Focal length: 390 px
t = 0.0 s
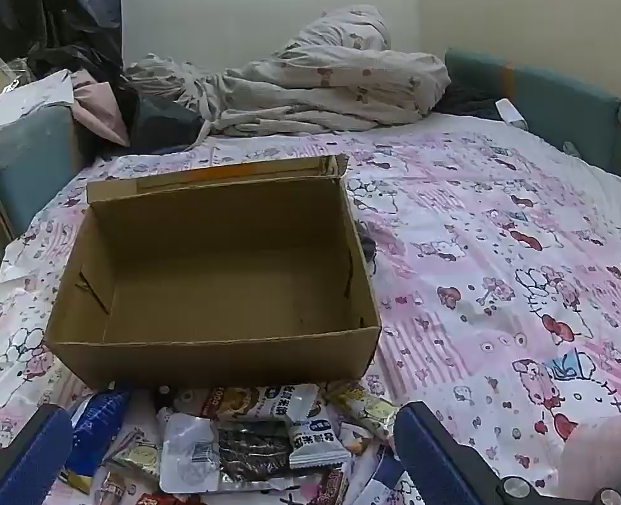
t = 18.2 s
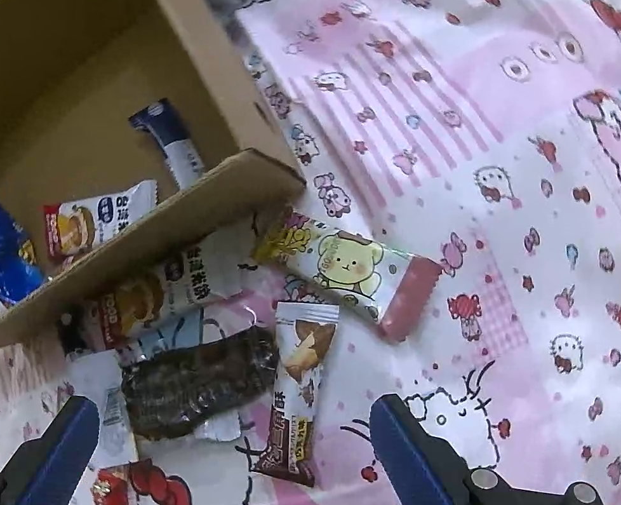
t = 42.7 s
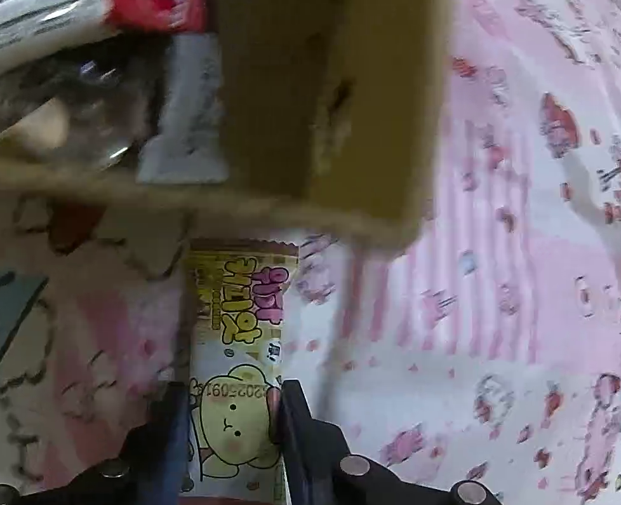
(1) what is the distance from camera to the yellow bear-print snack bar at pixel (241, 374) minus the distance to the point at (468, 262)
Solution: -30 mm
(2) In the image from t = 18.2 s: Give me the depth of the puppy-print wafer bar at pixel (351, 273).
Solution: 175 mm
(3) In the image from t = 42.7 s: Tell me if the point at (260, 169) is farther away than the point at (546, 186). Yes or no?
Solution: no
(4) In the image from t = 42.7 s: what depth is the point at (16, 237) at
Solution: 112 mm
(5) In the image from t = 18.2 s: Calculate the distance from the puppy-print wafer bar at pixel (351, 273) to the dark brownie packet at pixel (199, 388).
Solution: 95 mm
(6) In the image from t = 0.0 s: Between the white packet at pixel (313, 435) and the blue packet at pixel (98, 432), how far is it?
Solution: 181 mm
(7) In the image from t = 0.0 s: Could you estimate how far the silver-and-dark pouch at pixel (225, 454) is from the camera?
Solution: 260 mm
